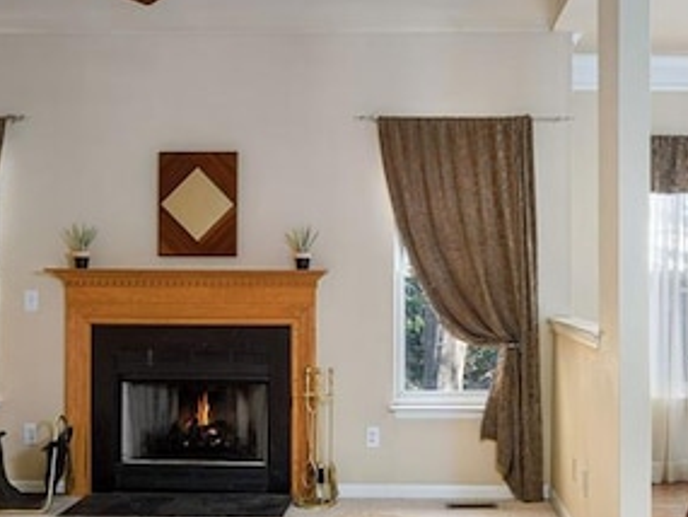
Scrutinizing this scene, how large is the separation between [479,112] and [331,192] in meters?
0.98

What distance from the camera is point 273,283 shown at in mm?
5365

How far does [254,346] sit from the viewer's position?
5417 millimetres

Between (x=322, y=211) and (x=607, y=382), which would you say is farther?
(x=322, y=211)

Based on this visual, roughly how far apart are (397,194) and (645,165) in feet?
6.89

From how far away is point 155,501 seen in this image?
17.5 feet

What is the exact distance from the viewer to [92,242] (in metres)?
5.66

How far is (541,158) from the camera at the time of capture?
17.2 feet

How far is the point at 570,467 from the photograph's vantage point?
14.9 ft

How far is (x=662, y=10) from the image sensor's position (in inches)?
188

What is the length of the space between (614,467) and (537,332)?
1.75 meters

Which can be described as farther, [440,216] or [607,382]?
[440,216]

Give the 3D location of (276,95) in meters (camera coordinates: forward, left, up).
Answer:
(5.53, 0.37, 0.95)

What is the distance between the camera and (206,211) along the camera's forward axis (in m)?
5.52

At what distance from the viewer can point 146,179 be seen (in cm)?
564

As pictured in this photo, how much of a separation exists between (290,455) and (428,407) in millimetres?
839

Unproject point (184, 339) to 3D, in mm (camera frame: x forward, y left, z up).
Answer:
(5479, 895, -472)

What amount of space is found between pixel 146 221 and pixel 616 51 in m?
3.16

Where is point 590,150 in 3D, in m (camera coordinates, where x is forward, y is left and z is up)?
(5.68, -1.57, 0.69)

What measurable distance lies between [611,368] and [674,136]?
8.72 feet

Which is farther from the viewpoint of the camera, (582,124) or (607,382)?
(582,124)
